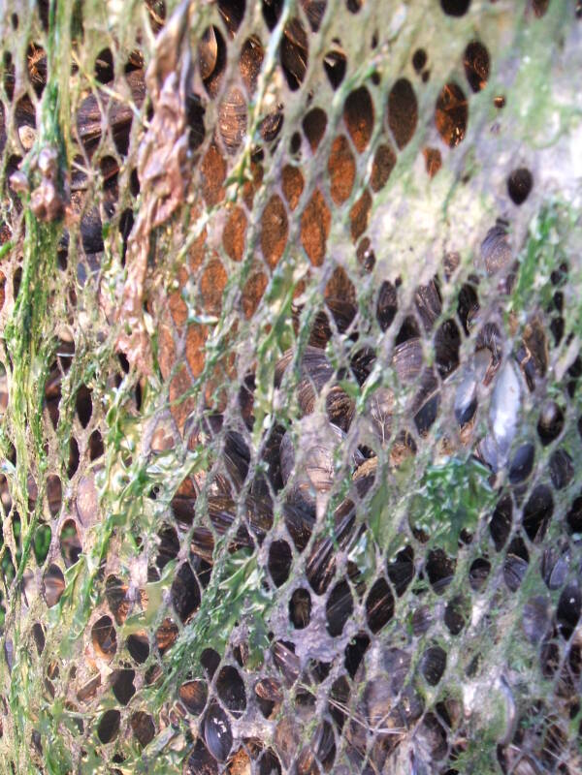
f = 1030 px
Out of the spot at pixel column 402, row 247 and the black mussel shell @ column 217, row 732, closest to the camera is the spot at pixel column 402, row 247.
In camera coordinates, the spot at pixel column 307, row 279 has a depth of 368 mm.
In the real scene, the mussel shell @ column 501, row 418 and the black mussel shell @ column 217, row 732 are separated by 184 mm, point to point.
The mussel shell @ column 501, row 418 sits 418 mm from the camera.
